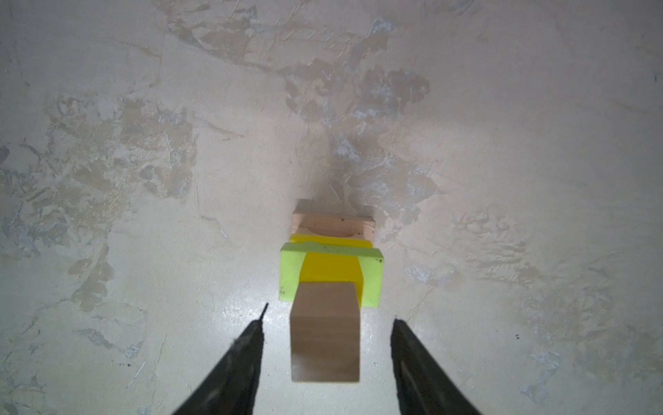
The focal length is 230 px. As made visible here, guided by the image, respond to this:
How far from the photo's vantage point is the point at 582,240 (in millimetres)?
221

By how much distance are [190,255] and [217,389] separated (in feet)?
0.659

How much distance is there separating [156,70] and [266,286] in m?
0.212

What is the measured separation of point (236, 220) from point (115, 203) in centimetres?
11.9

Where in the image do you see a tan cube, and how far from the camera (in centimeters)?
(325, 344), 8.4 centimeters

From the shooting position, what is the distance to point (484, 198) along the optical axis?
0.218 m

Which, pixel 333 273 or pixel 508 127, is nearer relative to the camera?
pixel 333 273

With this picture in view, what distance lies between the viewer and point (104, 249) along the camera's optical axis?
0.764 ft

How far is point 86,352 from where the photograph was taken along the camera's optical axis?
9.78 inches

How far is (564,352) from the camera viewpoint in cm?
23.7

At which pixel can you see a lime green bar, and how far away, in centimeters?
[290, 274], 13.7 centimeters

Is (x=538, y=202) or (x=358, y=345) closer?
(x=358, y=345)

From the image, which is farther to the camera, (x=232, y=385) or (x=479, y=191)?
(x=479, y=191)

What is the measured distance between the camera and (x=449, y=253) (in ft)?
0.740

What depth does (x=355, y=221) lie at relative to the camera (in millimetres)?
209

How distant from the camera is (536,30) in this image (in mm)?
199

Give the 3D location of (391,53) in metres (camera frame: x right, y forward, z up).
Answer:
(0.055, 0.203, 0.123)

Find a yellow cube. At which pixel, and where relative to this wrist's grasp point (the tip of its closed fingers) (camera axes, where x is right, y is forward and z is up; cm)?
(330,267), offset (0.2, 2.8, 2.0)

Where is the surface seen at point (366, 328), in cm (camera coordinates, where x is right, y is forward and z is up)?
(4.0, 23.8, -11.8)

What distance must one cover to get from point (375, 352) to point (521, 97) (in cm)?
26.4
